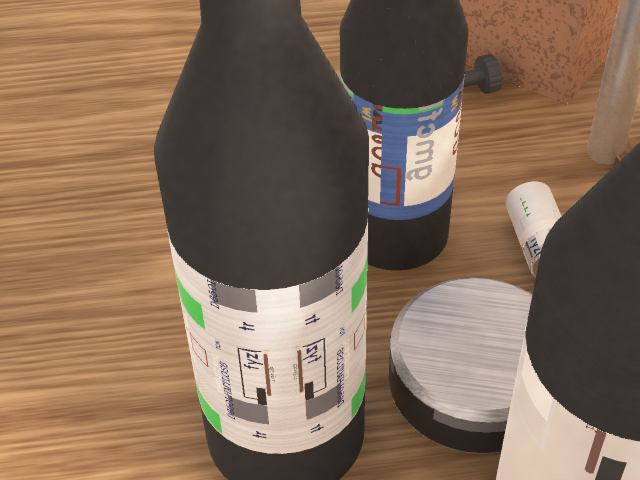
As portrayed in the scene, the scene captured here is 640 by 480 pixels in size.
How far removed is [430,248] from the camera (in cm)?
57.7

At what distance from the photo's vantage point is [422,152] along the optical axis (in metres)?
0.519

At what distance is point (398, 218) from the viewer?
1.807ft

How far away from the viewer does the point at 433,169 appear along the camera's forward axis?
0.531 m

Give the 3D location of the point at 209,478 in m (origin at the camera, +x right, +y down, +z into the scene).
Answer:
(-0.051, 0.111, 0.498)

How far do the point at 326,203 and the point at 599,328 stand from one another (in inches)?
3.90

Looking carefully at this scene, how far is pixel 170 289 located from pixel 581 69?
28.9 cm

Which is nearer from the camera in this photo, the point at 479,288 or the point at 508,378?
the point at 508,378

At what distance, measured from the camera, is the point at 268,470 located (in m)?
0.472

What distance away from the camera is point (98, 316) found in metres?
0.564

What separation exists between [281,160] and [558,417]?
0.403 feet

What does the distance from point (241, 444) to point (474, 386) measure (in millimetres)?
109

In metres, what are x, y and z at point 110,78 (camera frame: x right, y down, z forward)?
(-0.136, -0.105, 0.698)

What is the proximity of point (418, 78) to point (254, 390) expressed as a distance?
0.161 metres

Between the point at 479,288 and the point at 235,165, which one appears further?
the point at 479,288

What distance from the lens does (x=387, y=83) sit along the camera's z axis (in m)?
0.487

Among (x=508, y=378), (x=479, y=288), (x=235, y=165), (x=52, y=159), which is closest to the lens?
(x=235, y=165)

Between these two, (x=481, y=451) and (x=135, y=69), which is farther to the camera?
(x=135, y=69)

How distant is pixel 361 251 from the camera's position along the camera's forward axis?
39.9cm

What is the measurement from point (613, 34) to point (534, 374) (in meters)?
0.285

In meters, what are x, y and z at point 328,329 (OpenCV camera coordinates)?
(0.003, 0.034, 0.408)

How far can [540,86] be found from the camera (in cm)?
67.2

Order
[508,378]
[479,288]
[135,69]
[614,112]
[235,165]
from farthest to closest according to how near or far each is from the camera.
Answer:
[135,69], [614,112], [479,288], [508,378], [235,165]
